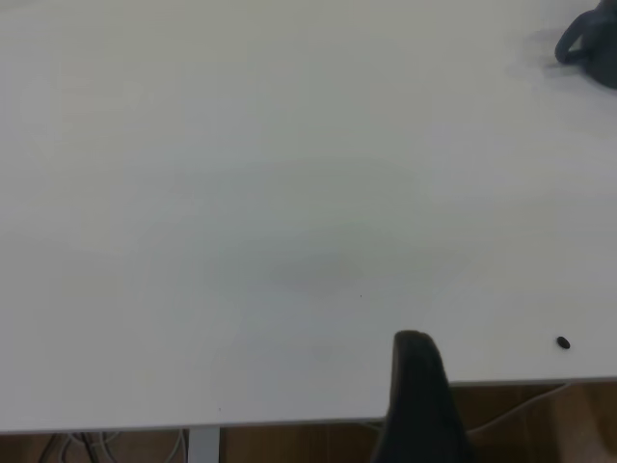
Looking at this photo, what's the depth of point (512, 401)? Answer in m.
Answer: 1.170 metres
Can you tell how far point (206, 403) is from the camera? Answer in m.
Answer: 0.459 metres
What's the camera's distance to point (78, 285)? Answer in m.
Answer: 0.502 metres
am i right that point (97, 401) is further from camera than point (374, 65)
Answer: no
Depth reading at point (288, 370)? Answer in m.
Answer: 0.469 metres
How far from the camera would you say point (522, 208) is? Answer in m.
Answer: 0.527 metres
